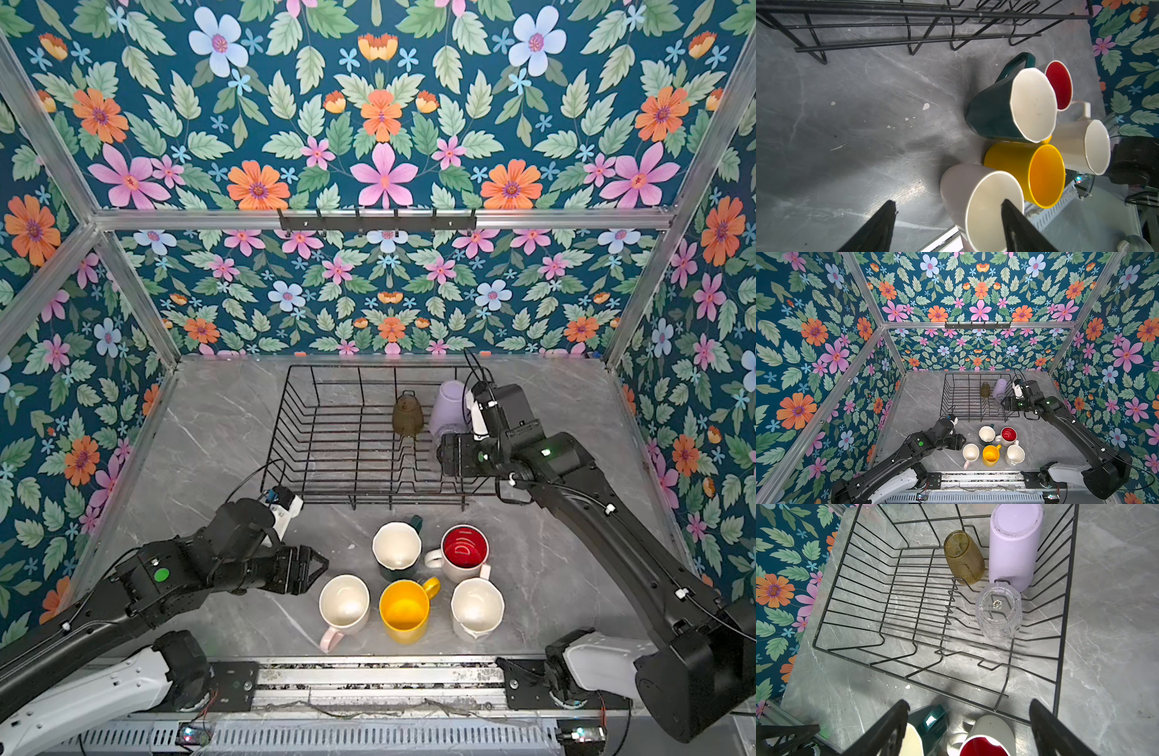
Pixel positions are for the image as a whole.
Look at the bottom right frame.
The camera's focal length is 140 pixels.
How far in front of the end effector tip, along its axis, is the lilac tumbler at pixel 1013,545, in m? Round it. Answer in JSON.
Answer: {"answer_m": 0.13}
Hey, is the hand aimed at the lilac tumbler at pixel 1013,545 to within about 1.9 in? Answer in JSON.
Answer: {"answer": false}
